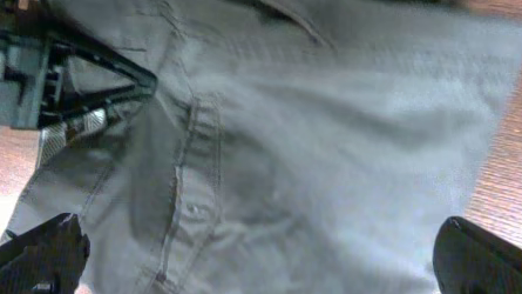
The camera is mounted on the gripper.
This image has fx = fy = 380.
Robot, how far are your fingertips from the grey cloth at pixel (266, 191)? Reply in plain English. I estimate 17.3 centimetres.
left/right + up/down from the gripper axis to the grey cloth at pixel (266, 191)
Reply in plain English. Shift 0.4 centimetres right and 9.9 centimetres down.
